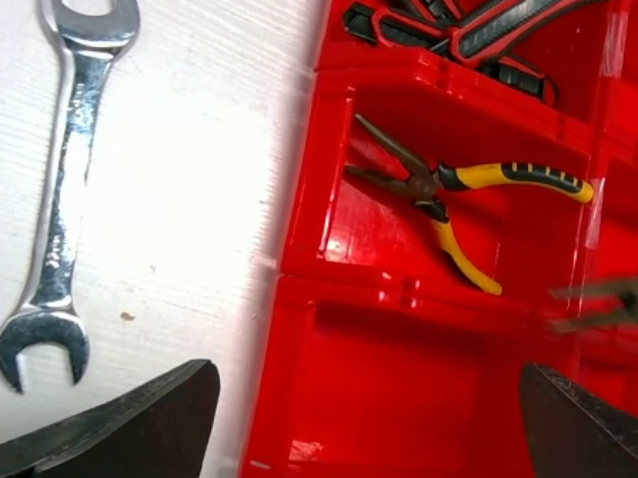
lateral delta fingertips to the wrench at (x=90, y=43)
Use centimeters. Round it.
Approximately 15 centimeters to the left.
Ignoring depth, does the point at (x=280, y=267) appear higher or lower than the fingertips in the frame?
In the frame, the point at (x=280, y=267) appears higher than the fingertips.
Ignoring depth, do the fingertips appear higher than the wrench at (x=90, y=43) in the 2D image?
No.
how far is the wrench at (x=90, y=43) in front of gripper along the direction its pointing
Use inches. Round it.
Roughly 8 inches ahead of the tips.
